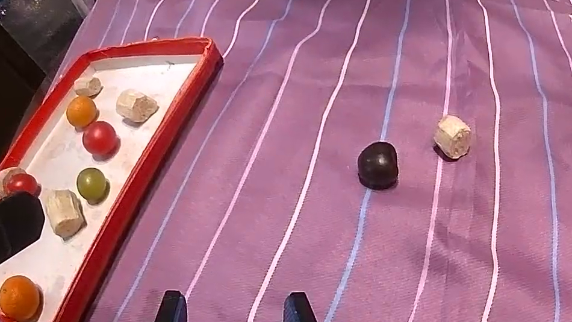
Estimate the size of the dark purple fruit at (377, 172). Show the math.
Real span: about 2.9 cm
Opposite edges: (375, 142), (379, 190)
Span in pixels = sqrt((379 - 375)^2 + (190 - 142)^2) = 48 px
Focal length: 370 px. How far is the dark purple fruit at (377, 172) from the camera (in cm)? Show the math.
Distance from the camera = focal length * real span / span in pixels = 370 * 2.9 / 48 = 22.4 cm
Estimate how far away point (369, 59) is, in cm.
27.1
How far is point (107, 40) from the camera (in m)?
0.45
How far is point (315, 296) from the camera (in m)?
0.20
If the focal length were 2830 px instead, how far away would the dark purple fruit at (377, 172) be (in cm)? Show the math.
Distance from the camera = focal length * real span / span in pixels = 2830 * 2.9 / 48 = 171.0 cm
